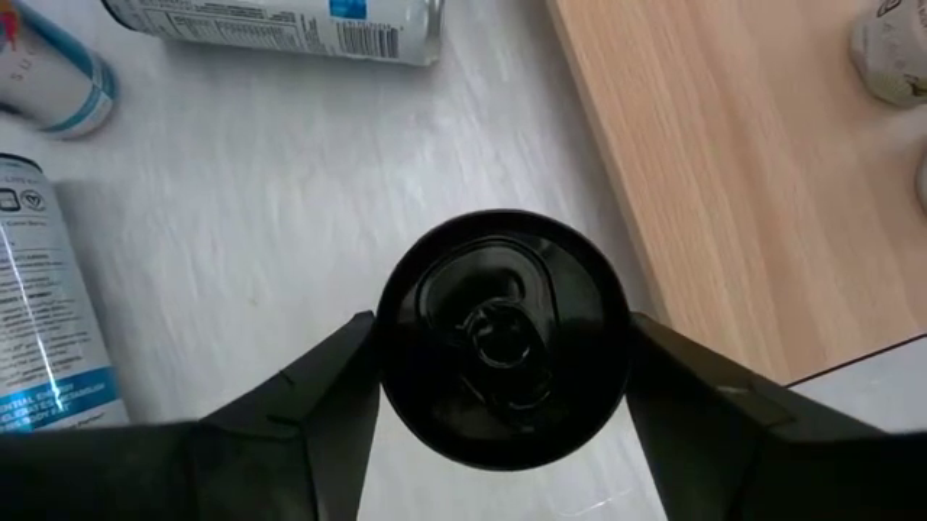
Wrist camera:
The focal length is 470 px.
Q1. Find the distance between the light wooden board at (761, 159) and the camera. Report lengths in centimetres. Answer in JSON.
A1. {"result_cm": 22.5}

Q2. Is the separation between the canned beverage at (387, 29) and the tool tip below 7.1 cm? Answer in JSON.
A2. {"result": false}

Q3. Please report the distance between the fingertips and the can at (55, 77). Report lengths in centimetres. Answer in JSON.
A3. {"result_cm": 24.7}

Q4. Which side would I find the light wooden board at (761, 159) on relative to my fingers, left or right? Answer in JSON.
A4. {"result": "right"}

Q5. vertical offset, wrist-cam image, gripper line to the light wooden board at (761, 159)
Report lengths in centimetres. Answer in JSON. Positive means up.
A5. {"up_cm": 2.1}

